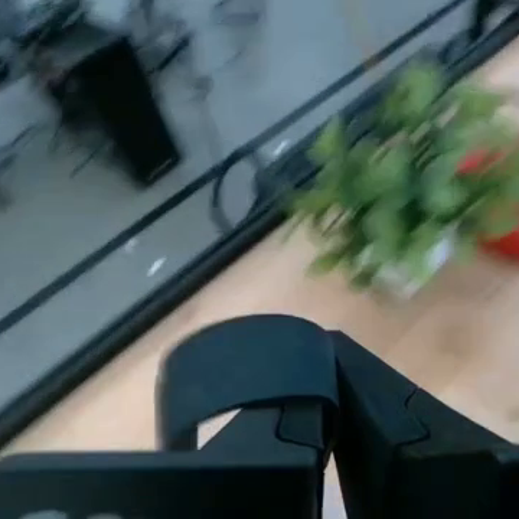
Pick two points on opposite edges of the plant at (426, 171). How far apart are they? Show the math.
Real size ≈ 13.0 cm
Endpoints: (322, 244), (504, 119)
Size in pixels = √((504 − 322)² + (244 − 119)²) = 221 px
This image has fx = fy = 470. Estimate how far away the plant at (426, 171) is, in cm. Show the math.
Distance from the camera = focal length × real size / size in pixels = 470 × 13.0 / 221 = 27.6 cm
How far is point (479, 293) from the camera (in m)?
0.365
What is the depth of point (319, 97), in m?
2.135
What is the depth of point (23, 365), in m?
1.455
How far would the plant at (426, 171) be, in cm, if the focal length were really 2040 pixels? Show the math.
Distance from the camera = focal length × real size / size in pixels = 2040 × 13.0 / 221 = 120.0 cm
